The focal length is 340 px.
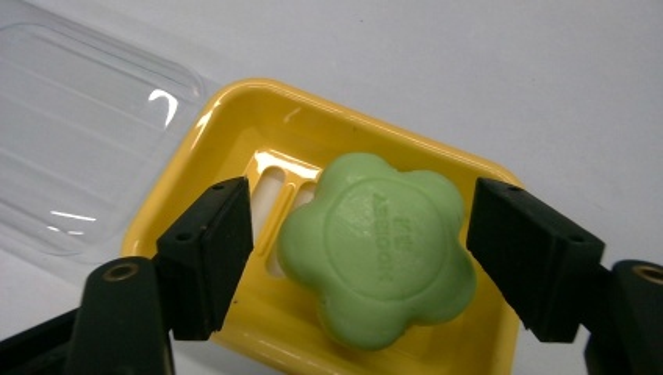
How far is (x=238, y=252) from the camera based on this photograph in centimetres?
8.6

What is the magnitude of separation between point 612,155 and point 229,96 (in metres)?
0.191

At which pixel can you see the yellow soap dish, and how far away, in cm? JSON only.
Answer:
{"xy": [235, 117], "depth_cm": 13.6}

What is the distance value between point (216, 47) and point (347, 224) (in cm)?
13.3

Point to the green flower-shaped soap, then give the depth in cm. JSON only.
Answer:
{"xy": [379, 258], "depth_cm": 10.1}

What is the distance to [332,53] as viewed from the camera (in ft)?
0.607

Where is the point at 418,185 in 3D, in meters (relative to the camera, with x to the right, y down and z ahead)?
(0.029, -0.001, 0.112)

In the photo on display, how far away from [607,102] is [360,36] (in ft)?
0.464

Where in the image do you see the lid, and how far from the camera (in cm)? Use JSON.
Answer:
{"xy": [78, 157], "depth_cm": 15.5}

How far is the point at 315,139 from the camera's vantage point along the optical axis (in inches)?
5.66

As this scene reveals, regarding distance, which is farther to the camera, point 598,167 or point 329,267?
point 598,167

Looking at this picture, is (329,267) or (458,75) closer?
(329,267)

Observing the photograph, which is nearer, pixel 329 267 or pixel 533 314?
pixel 533 314

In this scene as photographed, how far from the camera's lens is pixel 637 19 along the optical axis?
0.690 ft

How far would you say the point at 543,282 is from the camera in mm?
69

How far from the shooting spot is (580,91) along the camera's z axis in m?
0.188

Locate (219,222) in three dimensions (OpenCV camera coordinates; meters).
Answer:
(-0.024, 0.008, 0.074)

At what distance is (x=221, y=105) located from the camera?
0.129m

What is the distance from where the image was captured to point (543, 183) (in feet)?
0.546

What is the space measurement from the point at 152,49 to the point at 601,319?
0.209 meters
